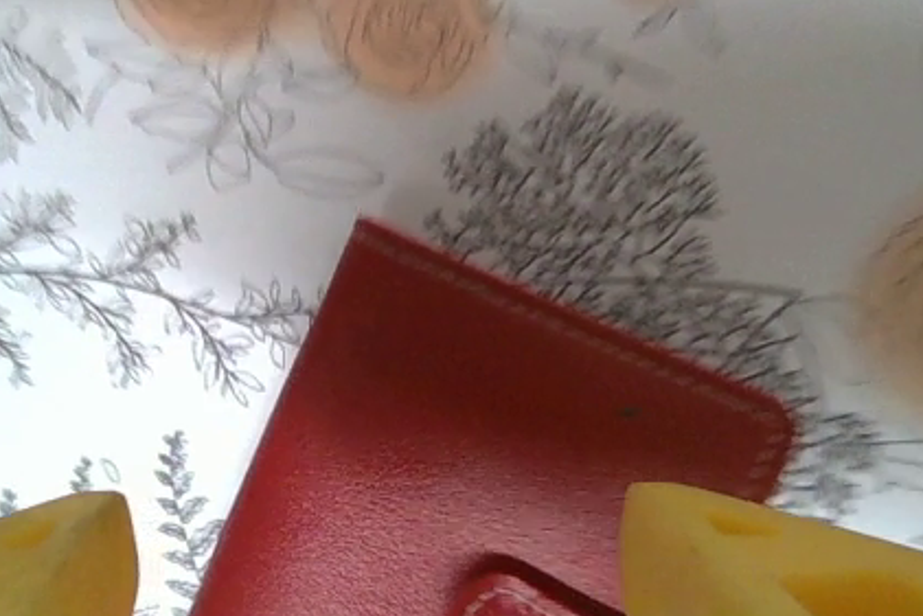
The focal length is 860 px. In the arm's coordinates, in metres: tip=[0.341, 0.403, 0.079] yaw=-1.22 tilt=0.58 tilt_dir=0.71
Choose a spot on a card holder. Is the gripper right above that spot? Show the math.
Card holder: pixel (472, 443)
Spot straight below the gripper: (438, 450)
Gap right in the image ≈ 0.005 m
Gap up in the image ≈ 0.001 m
Image right, in the arm's axes = (cos(yaw), sin(yaw)) = (cos(-1.22), sin(-1.22)) = (0.344, -0.939)
Image up, in the arm's axes = (-sin(yaw), cos(yaw)) = (0.939, 0.344)
Move = gap right × image right + gap up × image up = 0.005 × (0.344, -0.939) + 0.001 × (0.939, 0.344) = (0.003, -0.004) m
Goal = tip + move = (0.341, 0.403) + (0.003, -0.004) = (0.344, 0.399) m
Length of the move = √(0.003² + (-0.004)²) = 0.005 m
Lined up (within 0.02 m)? 0.005 < 0.02, so yes
